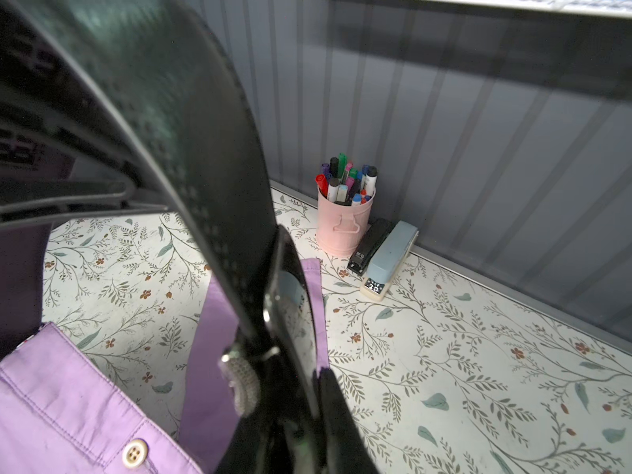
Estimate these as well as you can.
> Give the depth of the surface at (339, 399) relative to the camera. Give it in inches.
3.1 in.
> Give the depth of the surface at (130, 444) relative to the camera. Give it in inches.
6.6 in.
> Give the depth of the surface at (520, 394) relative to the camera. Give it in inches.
14.2 in.
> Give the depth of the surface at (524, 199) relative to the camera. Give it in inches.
15.5 in.
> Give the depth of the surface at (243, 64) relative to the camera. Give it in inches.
20.2 in.
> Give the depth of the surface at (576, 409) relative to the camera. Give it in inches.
13.9 in.
